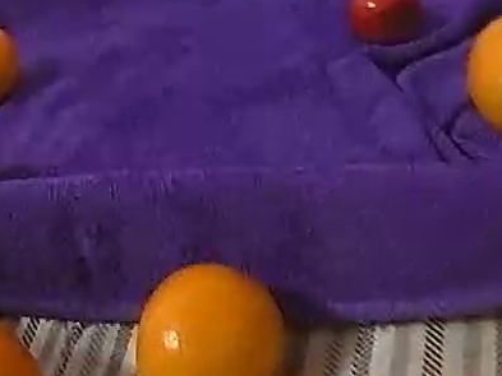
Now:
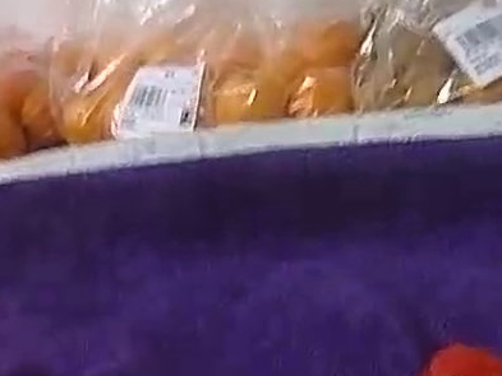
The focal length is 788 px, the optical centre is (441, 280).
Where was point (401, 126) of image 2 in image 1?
out of view
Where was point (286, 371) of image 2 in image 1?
[251, 29]
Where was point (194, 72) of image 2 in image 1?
out of view
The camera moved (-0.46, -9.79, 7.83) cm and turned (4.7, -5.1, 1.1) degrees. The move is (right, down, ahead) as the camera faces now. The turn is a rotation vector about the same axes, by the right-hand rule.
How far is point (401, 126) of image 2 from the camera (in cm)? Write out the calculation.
In image 1: out of view, so can't triangulate
Depth by eye: about 25.7 cm
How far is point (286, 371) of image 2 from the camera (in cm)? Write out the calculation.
In image 1: (251, 29)
Lens distortion: too large to triangulate
Depth by eye: about 22.1 cm
